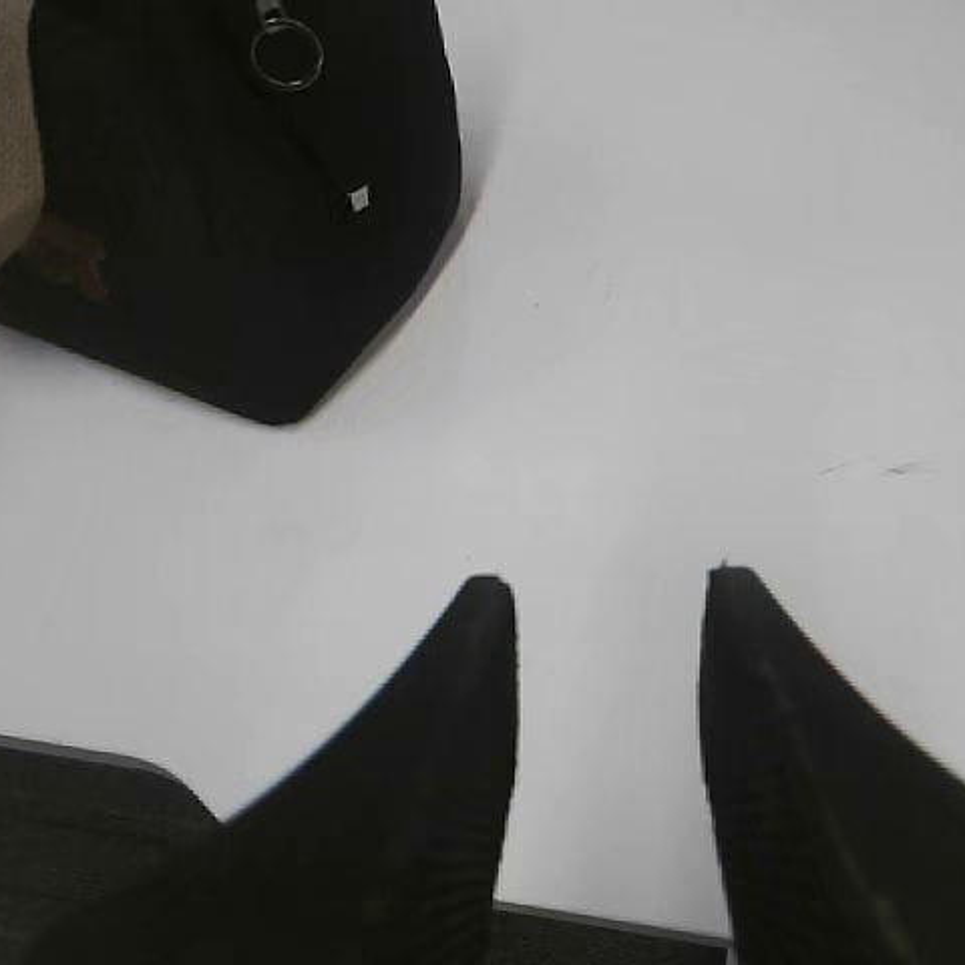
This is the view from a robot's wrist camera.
The straight-line distance between the gripper tips and the bag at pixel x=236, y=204 is 27.4 centimeters.
